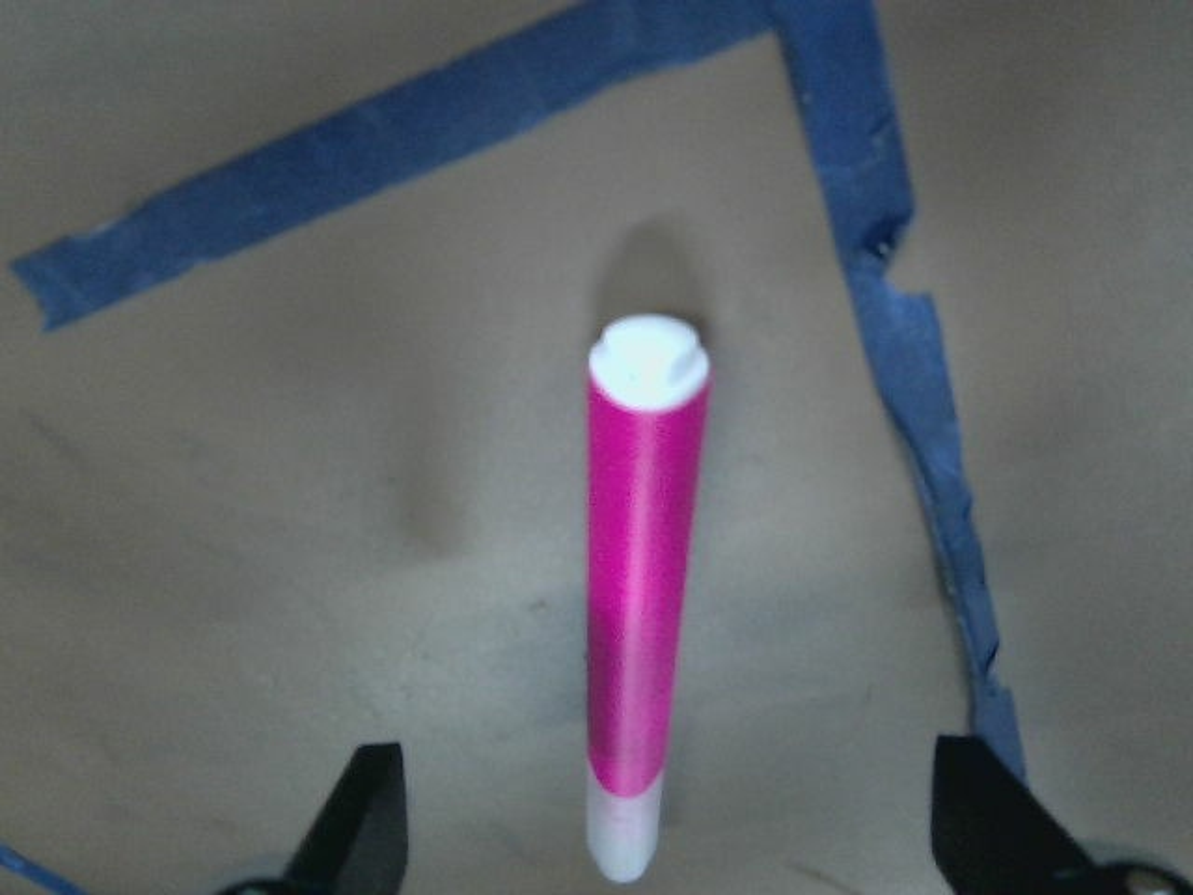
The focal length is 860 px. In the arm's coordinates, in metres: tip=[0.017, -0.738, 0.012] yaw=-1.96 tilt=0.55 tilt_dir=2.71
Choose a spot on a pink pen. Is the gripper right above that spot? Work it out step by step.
Pink pen: pixel (647, 362)
Going straight down, the gripper lands at: (665, 761)
Error right in the picture ≈ -0.005 m
Error up in the picture ≈ 0.088 m
Picture right, in the arm's axes = (cos(yaw), sin(yaw)) = (cos(-1.96), sin(-1.96)) = (-0.379, -0.925)
Picture up, in the arm's axes = (-sin(yaw), cos(yaw)) = (0.925, -0.379)
Move = error right × picture right + error up × picture up = -0.005 × (-0.379, -0.925) + 0.088 × (0.925, -0.379) = (0.083, -0.029) m
Target = tip + move = (0.017, -0.738) + (0.083, -0.029) = (0.100, -0.767) m
Length of the move = √(0.083² + (-0.029)²) = 0.088 m
Lined up (within 0.02 m)? 0.088 ≥ 0.02, so no
